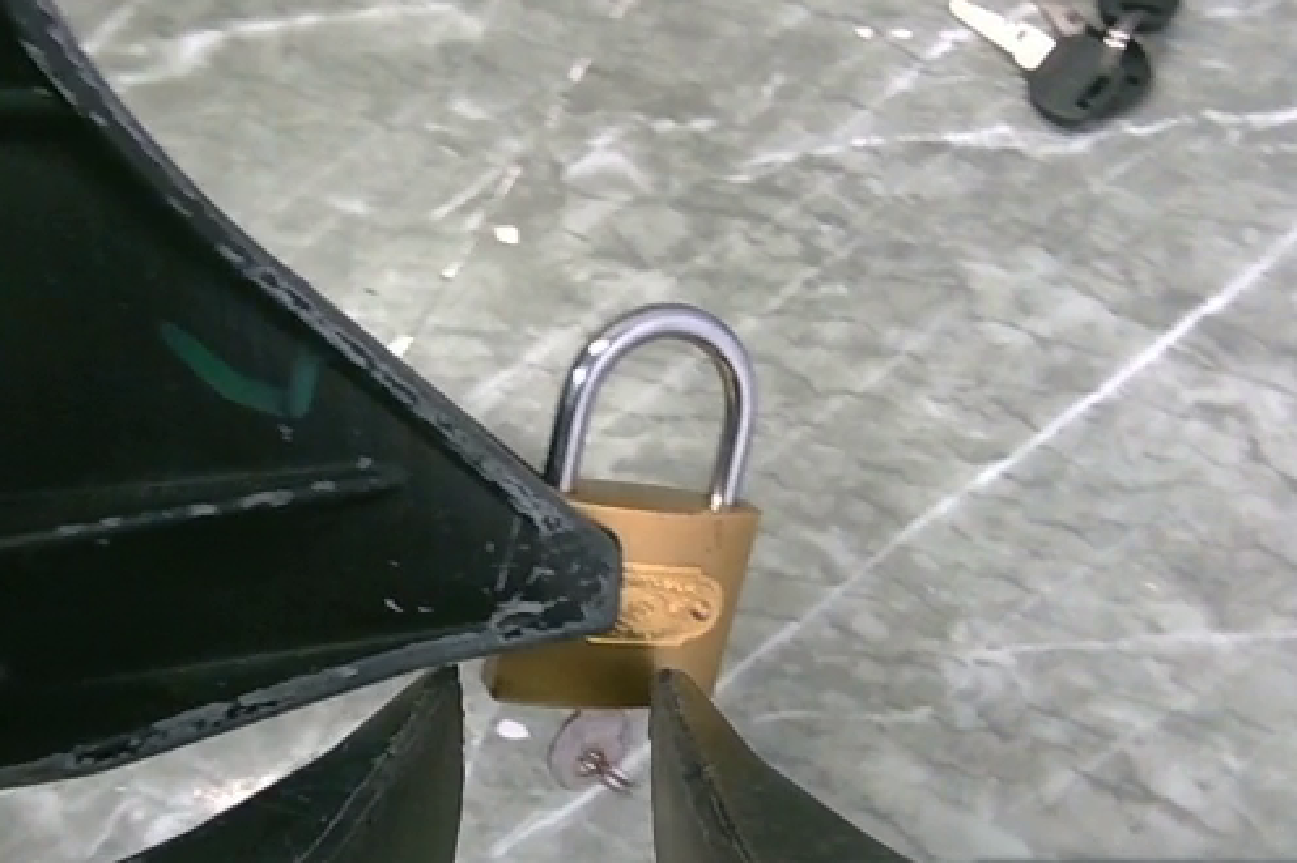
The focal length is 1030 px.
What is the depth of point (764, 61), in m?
0.30
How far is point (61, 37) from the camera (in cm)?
8.6
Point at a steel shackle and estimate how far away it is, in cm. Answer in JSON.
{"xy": [655, 322], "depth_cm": 13.4}
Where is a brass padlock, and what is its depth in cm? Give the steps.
Position in the image: (683, 537)
Edge pixels: (591, 706), (700, 313)
Span in pixels = sqrt((700 - 591)^2 + (706 - 313)^2) = 408 px
True span ≈ 5.7 cm
Depth = focal length * true span / span in pixels = 1030 * 5.7 / 408 = 14.4 cm
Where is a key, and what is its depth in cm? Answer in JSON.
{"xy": [1089, 74], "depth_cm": 28.2}
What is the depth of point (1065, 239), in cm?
28.6
